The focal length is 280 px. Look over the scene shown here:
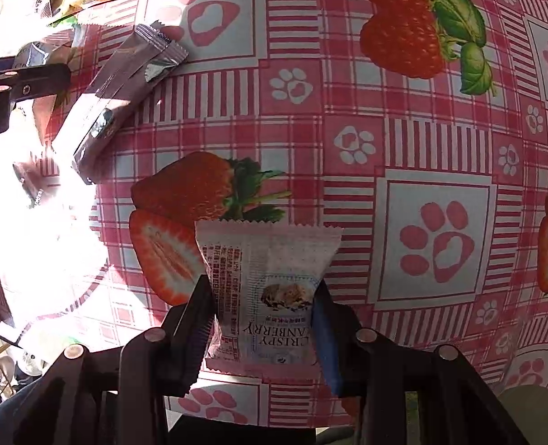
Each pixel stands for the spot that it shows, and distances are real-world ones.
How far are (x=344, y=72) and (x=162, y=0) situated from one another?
11.8cm

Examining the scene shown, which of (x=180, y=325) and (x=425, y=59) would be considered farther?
(x=425, y=59)

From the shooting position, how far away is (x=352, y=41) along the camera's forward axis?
115 mm

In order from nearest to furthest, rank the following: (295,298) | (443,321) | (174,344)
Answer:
(174,344) < (295,298) < (443,321)

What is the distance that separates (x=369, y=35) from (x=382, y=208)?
90mm

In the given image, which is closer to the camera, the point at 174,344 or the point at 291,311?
the point at 174,344

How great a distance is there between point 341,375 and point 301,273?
0.040 meters

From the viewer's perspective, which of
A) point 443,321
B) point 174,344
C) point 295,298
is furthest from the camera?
point 443,321

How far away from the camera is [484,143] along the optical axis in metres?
0.118

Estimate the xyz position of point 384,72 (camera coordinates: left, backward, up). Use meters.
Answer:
(-0.056, -0.117, 0.074)

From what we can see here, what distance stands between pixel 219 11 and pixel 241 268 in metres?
0.134

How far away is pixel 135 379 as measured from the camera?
53mm

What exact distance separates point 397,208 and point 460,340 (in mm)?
111

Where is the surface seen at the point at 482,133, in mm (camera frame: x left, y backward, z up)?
(-116, -116, 47)

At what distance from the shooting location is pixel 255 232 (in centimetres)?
9.6

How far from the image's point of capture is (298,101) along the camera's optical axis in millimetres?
127

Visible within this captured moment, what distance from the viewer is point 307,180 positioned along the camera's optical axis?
5.38 inches

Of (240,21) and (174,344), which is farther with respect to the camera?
(240,21)

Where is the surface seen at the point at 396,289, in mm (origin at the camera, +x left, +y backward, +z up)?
(-70, -145, -38)

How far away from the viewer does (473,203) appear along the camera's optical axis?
0.416 ft

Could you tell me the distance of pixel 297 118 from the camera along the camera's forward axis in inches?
5.10

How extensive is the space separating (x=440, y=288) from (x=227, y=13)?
19.7 centimetres

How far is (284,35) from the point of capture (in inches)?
4.69
